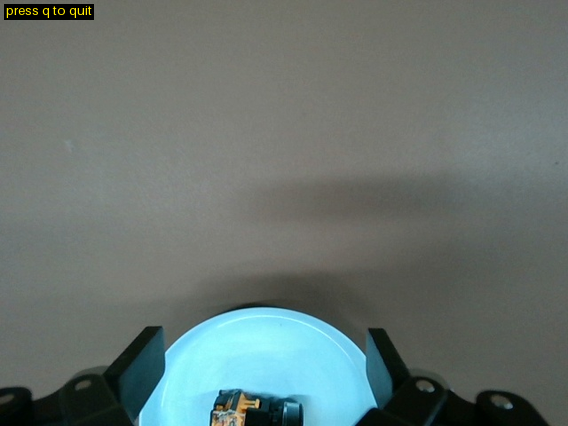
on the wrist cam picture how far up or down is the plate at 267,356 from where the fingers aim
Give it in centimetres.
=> 5.4 cm down.
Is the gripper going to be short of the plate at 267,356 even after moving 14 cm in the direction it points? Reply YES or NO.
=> NO.
